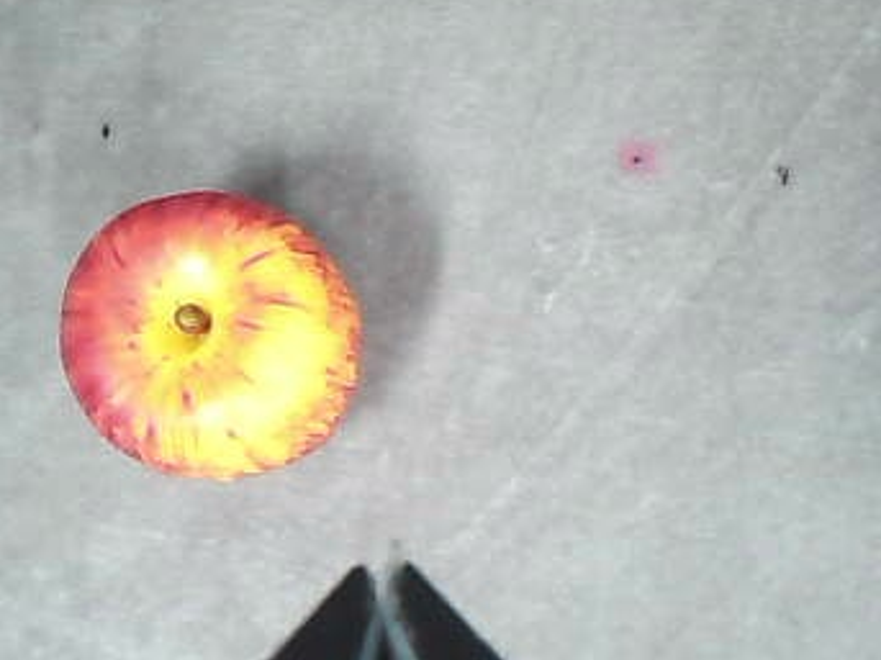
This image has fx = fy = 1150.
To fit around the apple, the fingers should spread 7.4cm.
